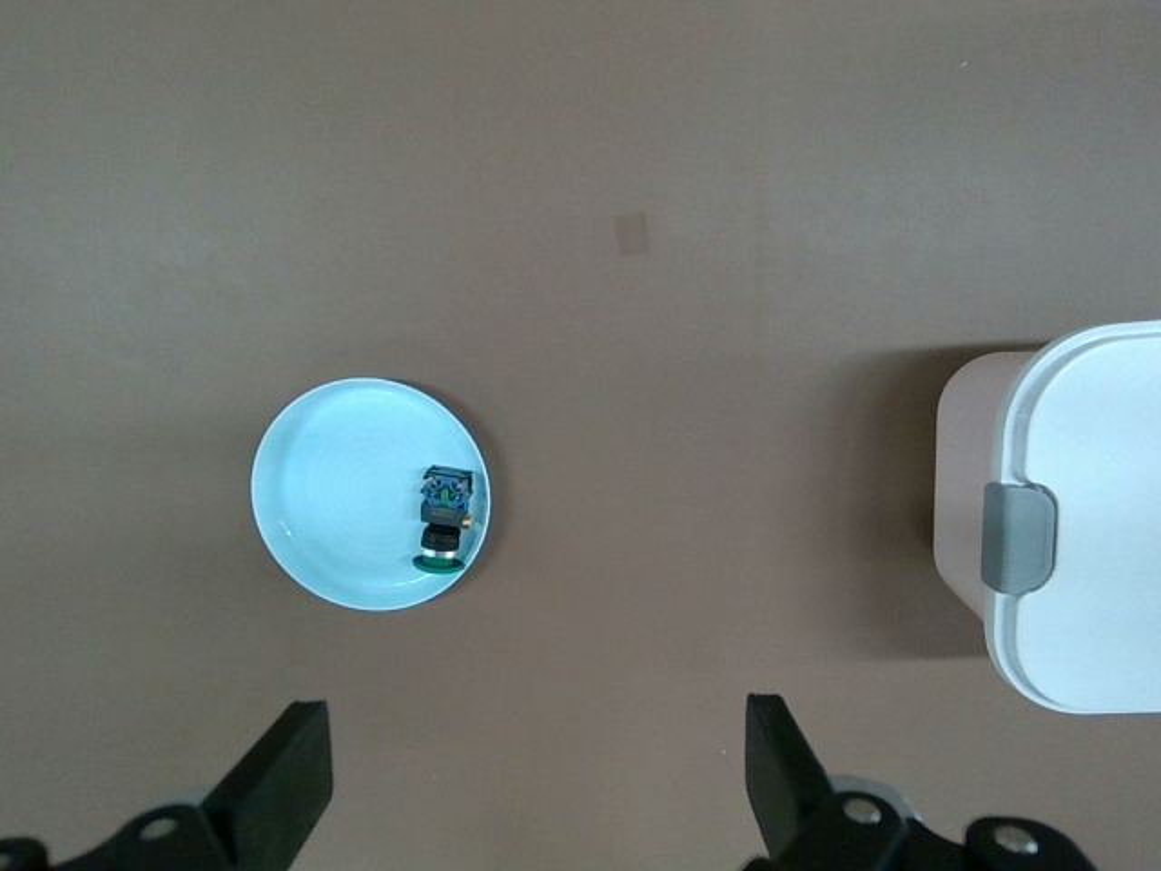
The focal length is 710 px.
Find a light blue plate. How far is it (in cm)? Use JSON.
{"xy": [345, 458], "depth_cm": 55.1}
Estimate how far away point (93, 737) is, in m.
0.599
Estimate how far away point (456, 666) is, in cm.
58.5
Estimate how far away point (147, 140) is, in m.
0.512
